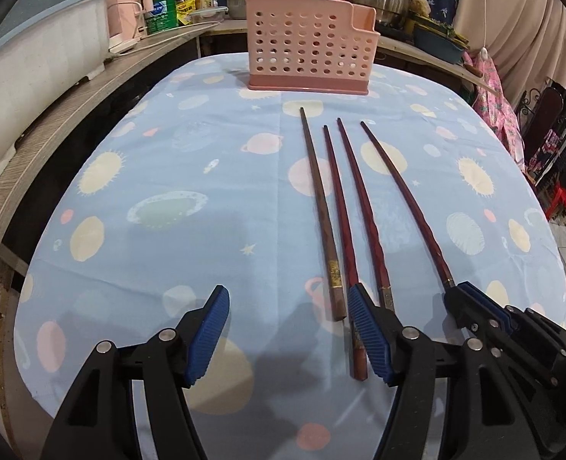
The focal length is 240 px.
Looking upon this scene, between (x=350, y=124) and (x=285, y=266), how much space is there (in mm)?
190

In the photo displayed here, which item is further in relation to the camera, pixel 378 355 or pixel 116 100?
pixel 116 100

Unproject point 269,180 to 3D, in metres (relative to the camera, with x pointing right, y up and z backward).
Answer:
(-0.011, 0.042, -0.196)

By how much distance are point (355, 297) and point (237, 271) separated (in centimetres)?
7.8

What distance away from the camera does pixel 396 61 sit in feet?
2.00

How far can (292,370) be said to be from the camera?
0.12 metres

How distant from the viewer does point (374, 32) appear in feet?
0.72

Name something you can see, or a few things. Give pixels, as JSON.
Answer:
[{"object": "wooden counter", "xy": [69, 129]}, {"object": "white tub", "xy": [38, 72]}]

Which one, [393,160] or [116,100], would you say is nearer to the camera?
[393,160]

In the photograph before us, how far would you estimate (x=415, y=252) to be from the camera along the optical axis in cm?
16.1

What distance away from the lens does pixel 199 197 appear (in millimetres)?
185

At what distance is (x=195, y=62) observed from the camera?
0.40m

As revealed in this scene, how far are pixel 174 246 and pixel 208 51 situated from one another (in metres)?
0.81

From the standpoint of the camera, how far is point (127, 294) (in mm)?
138

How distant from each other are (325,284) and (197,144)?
187 millimetres

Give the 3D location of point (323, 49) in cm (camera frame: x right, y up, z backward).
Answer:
(5.3, 24.1, -24.4)

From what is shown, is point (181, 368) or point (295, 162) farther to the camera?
point (295, 162)

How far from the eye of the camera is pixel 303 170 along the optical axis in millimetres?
204
